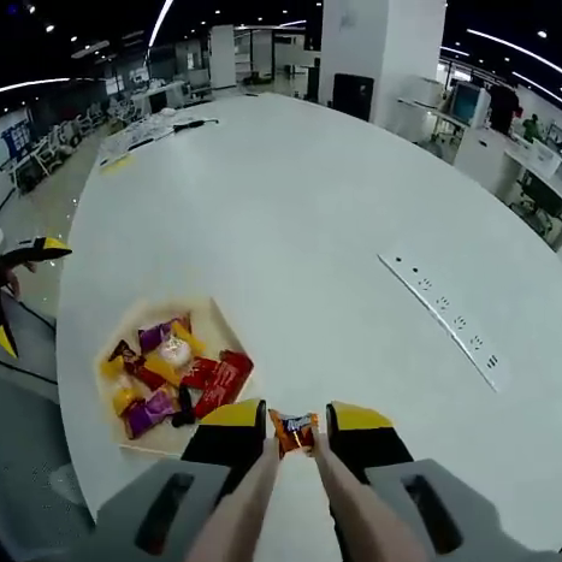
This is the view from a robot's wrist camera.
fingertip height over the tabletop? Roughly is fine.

The tips are 6 inches up.

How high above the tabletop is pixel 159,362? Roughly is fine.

It's 1 inch up.

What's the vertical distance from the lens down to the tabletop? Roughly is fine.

It's 11 inches up.

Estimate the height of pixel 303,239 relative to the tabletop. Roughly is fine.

Its height is 0 inches.

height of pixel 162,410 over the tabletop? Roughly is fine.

Its height is 1 inch.

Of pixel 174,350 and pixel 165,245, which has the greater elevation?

It's pixel 174,350.

